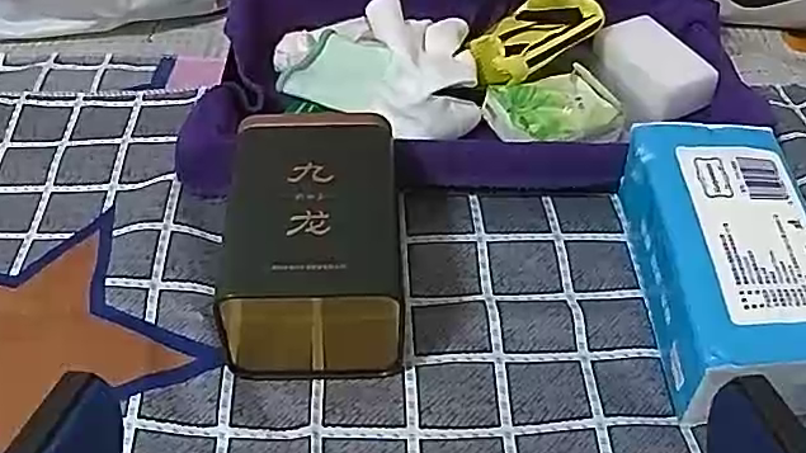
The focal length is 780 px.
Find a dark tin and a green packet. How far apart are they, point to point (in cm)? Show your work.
Dark tin: pixel (311, 246), depth: about 33.0 cm
Green packet: pixel (550, 107), depth: about 45.5 cm
Difference in the image plane: about 14.2 cm
Depth difference = 45.5 - 33.0 = 12.5 cm
Total distance = sqrt(difference in the image plane^2 + depth difference^2) = sqrt(14.2^2 + 12.5^2) = 18.9 cm
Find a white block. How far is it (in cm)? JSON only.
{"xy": [664, 62], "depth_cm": 49.8}
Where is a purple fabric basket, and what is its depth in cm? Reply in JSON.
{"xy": [212, 137], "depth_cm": 41.5}
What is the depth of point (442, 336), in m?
0.371
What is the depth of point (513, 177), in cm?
43.1
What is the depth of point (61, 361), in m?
0.342
